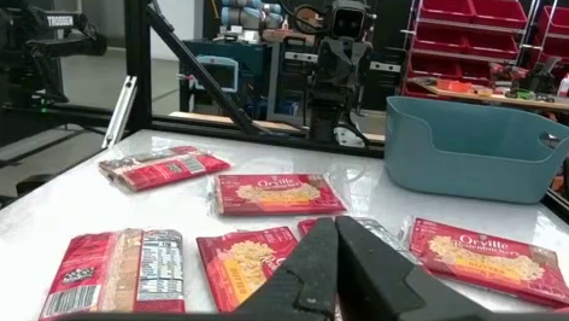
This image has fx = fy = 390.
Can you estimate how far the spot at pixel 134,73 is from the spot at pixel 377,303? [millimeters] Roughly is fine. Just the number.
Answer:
750
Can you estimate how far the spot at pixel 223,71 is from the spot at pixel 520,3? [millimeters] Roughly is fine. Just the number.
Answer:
3164
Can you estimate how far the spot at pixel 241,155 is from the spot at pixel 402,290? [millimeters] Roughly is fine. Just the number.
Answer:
628
